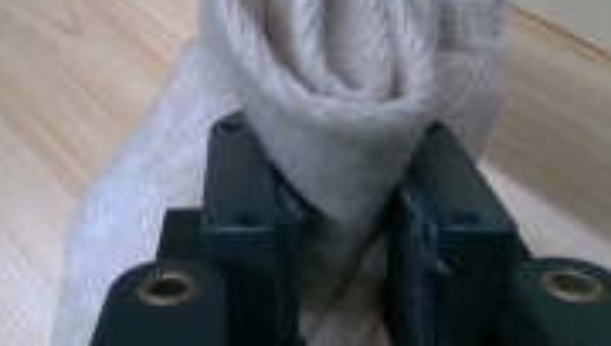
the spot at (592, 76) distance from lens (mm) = 207
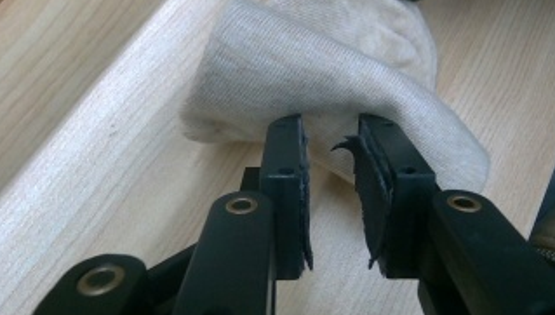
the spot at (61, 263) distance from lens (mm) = 123
